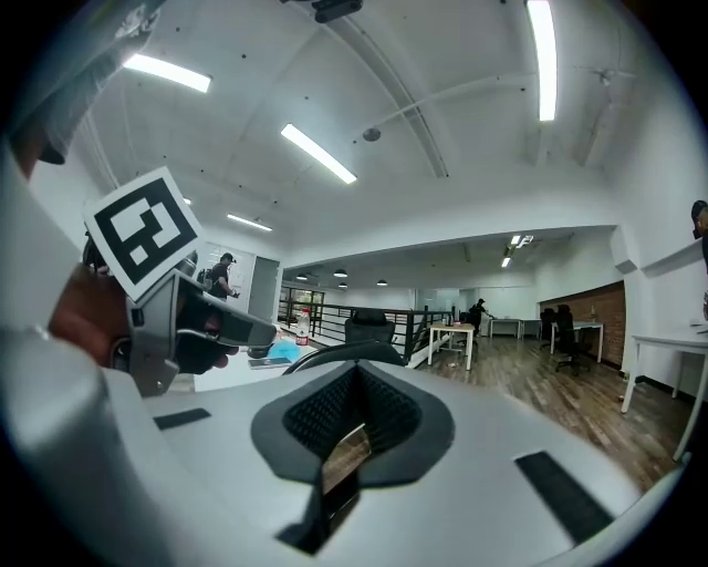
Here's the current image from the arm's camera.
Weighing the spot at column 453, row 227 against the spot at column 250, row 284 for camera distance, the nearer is the spot at column 453, row 227.
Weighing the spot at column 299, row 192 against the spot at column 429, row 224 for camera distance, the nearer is the spot at column 429, row 224.
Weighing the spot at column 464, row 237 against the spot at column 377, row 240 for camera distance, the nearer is the spot at column 464, row 237.
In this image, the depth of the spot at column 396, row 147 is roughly 2.36 m.
